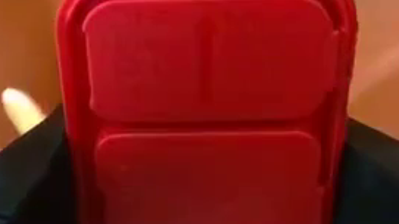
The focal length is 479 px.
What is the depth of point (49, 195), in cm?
7.2
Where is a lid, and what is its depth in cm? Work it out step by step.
Location: (206, 53)
Edge pixels: (65, 110), (346, 105)
Size in pixels = √((346 − 65)² + (110 − 105)²) = 281 px
Physical size ≈ 4.5 cm
Depth = focal length × physical size / size in pixels = 479 × 4.5 / 281 = 7.7 cm
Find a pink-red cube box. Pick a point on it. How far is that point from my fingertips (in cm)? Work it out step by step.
Where the fingertips would meet: at (192, 127), depth ≈ 11.0 cm
Pink-red cube box: at (206, 140), depth ≈ 7.6 cm
Forward = object depth − fingertip depth = 7.6 − 11.0 = -3.4 cm
Right of the fingertips ≈ -0.1 cm
Down from the fingertips ≈ -0.4 cm
Total distance = √(forward² + right² + down²) = √((-3.4)² + (-0.1)² + (-0.4)²) = 3.4 cm
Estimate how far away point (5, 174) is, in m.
0.069
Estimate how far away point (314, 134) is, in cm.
7.6
